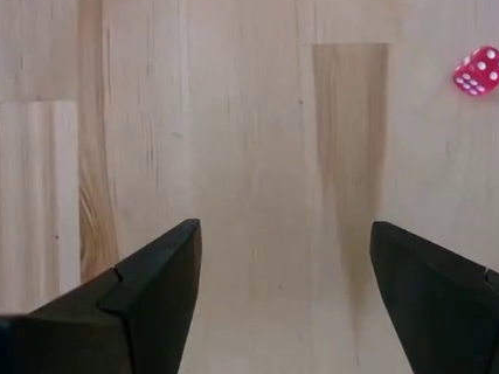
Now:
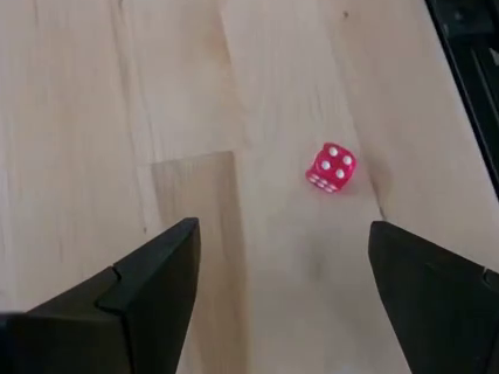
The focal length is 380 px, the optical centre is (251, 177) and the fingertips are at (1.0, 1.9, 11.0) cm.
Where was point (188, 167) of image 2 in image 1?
[346, 55]
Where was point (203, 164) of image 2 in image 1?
[360, 54]
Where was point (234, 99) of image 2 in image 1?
out of view
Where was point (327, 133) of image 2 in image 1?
[481, 37]
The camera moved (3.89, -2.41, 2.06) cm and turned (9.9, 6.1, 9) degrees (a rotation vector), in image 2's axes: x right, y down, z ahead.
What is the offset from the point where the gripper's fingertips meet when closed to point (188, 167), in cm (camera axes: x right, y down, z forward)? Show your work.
In image 1: (346, 55)
Lens distortion: small
Without the rotation = (346, 55) rotated by (-9.9, -6.1, -9) degrees = (287, 116)
Disparity in x = 287 − 188 = 99 px
Pixels from centre = 287 − 251 = 36 px
Depth = (focal length × move right − pixels from centre × move ahead) ÷ disparity = (380 × 3.89 − 36 × 2.06) ÷ 99 = (1478.2 − 74.16) ÷ 99 = 1404.04 ÷ 99 = 14.2 cm
Right of the camera = (x − centre x) × depth ÷ focal length = (188 − 251) × 14.2 ÷ 380 = -2.4 cm
Down from the camera = (y − centre y) × depth ÷ focal length = (167 − 177) × 14.2 ÷ 380 = -0.4 cm
Offset = (right, down, depth) − fingertips = (-2.4, -0.4, 14.2) − (1.0, 1.9, 11.0) = (-3.4, -2.3, 3.2) cm
Between the fingers? no
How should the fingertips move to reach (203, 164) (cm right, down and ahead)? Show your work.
In image 1: (360, 54)
Lens distortion: small
Without the rotation = (360, 54) rotated by (-9.9, -6.1, -9) degrees = (300, 114)
Disparity in x = 300 − 203 = 97 px
Pixels from centre = 300 − 251 = 49 px
Depth = (focal length × move right − pixels from centre × move ahead) ÷ disparity = (380 × 3.89 − 49 × 2.06) ÷ 97 = (1478.2 − 100.94) ÷ 97 = 1377.26 ÷ 97 = 14.2 cm
Right of the camera = (x − centre x) × depth ÷ focal length = (203 − 251) × 14.2 ÷ 380 = -1.8 cm
Down from the camera = (y − centre y) × depth ÷ focal length = (164 − 177) × 14.2 ÷ 380 = -0.5 cm
Offset = (right, down, depth) − fingertips = (-1.8, -0.5, 14.2) − (1.0, 1.9, 11.0) = (-2.8, -2.4, 3.2) cm
Between the fingers? no
